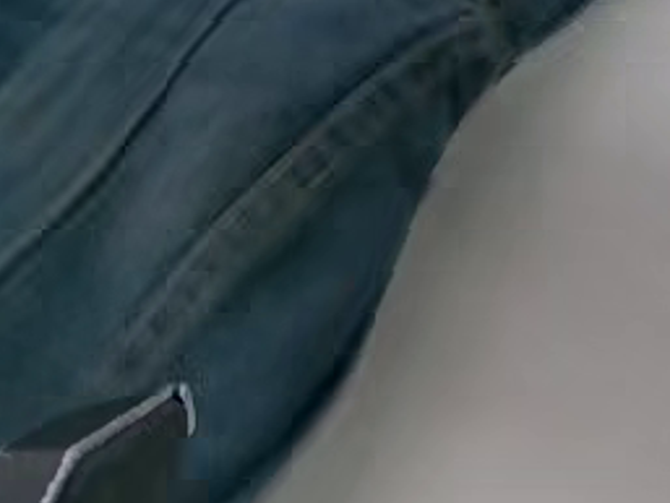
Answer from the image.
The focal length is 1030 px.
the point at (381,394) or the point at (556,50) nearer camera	The point at (381,394)
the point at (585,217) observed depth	266mm
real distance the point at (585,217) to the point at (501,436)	75mm
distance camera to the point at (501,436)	217mm
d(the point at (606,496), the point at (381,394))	52mm
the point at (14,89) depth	264mm
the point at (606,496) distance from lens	207mm
